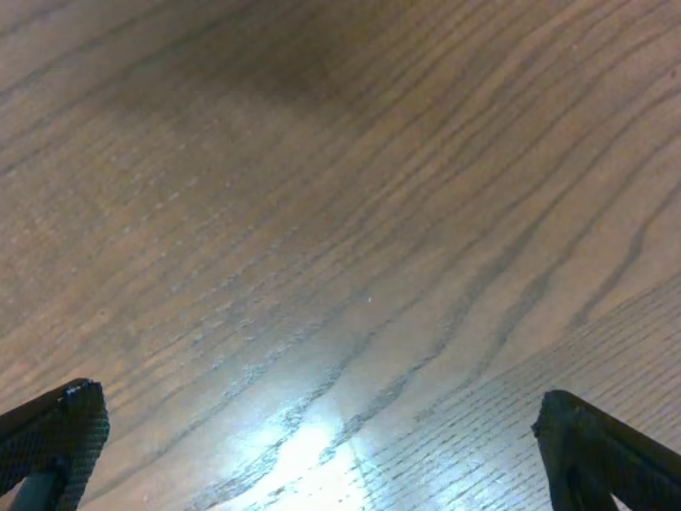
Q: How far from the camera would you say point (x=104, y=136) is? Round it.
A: The distance from the camera to point (x=104, y=136) is 19 cm.
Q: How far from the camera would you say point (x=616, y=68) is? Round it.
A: The distance from the camera to point (x=616, y=68) is 20 cm.
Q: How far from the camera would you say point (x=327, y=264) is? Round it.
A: The distance from the camera to point (x=327, y=264) is 20 cm.
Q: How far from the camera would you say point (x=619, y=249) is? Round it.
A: The distance from the camera to point (x=619, y=249) is 21 cm.
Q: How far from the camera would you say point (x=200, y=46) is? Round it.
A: The distance from the camera to point (x=200, y=46) is 19 cm.
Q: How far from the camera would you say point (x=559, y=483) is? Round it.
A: The distance from the camera to point (x=559, y=483) is 9 cm.
